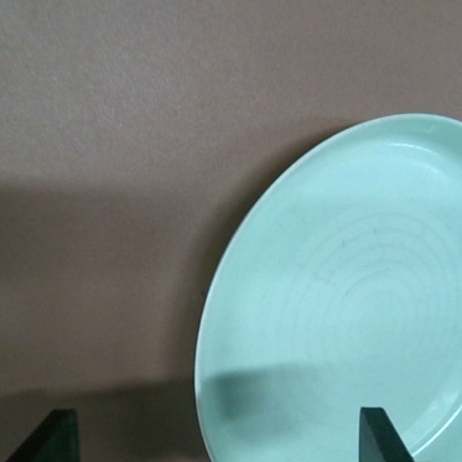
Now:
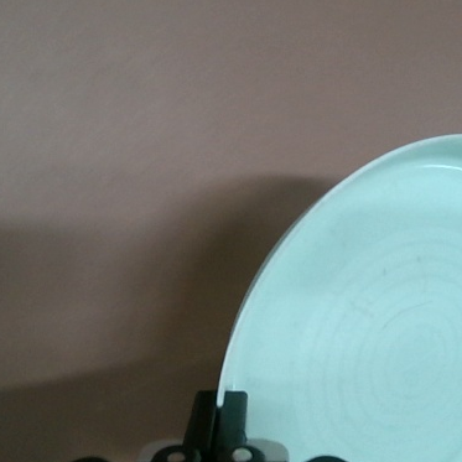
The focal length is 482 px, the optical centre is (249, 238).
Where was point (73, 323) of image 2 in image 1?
[168, 193]
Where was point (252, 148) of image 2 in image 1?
[380, 6]
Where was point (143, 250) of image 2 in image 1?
[250, 115]
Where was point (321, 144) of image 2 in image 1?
[456, 14]
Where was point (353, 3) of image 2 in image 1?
out of view
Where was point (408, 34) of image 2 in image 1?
out of view
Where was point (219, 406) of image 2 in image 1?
on the gripper
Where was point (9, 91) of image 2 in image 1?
out of view
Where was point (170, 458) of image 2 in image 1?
on the gripper
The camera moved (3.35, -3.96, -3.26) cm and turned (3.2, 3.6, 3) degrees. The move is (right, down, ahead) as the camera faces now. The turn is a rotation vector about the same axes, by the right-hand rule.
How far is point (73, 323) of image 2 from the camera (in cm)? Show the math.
In image 1: (168, 193)
Lens distortion: small
Without the rotation = (168, 193) rotated by (-3.2, -3.6, -3) degrees = (135, 225)
Shift in y = 225 - 323 = -98 px
Pixels from centre = 225 - 238 = -13 px
Depth = (focal length * move down - pixels from centre * move ahead) / shift = (482 * (-3.96) - (-13) * (-3.26)) / (-98) = (-1908.72 - 42.38) / (-98) = -1951.1 / (-98) = 19.9 cm
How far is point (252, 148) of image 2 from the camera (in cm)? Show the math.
In image 1: (380, 6)
Lens distortion: small
Without the rotation = (380, 6) rotated by (-3.2, -3.6, -3) degrees = (334, 36)
Shift in y = 36 - 148 = -112 px
Pixels from centre = 36 - 238 = -202 px
Depth = (focal length * move down - pixels from centre * move ahead) / shift = (482 * (-3.96) - (-202) * (-3.26)) / (-112) = (-1908.72 - 658.52) / (-112) = -2567.24 / (-112) = 22.9 cm
